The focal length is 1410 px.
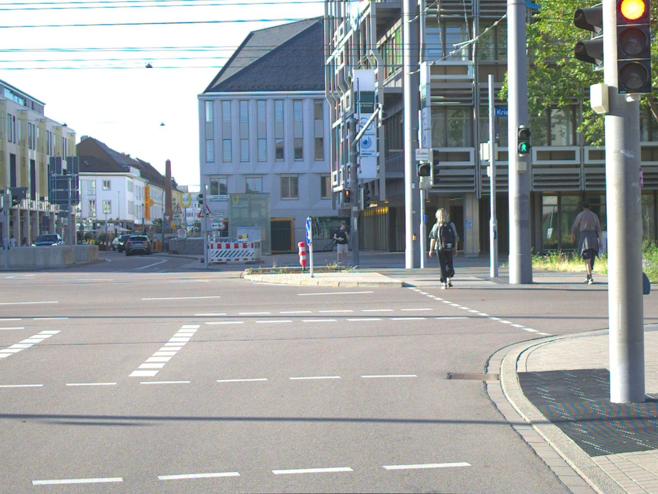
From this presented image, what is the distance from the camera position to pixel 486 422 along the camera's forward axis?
1083cm

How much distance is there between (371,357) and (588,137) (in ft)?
176

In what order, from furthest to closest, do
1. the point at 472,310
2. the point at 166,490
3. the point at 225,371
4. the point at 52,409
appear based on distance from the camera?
the point at 472,310 > the point at 225,371 > the point at 52,409 > the point at 166,490

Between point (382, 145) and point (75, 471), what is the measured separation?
58.6 metres

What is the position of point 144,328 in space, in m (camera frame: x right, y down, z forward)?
(-2.60, 1.14, 19.93)

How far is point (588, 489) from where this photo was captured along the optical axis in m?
8.04

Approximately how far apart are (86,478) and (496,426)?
3.45 meters

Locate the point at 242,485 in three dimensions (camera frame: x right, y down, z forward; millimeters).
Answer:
(-492, 1347, 8017)

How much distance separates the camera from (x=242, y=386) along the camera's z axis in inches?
509

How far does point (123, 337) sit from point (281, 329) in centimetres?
234

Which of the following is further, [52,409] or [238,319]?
[238,319]

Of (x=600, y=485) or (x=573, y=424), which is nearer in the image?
(x=600, y=485)

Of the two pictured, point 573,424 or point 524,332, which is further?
point 524,332

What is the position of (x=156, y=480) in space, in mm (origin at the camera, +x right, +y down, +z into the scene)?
(-1007, 1357, 8265)

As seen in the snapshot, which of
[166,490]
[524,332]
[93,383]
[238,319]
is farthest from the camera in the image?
[238,319]

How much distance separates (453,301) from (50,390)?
13160 millimetres

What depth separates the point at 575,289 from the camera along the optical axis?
2761 cm

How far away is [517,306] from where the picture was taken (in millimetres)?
23716

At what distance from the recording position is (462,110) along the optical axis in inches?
2628

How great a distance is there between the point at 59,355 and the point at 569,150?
175 feet

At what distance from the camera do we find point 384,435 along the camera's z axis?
9976 millimetres

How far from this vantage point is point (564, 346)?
16795 mm

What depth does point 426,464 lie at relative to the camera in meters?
8.92
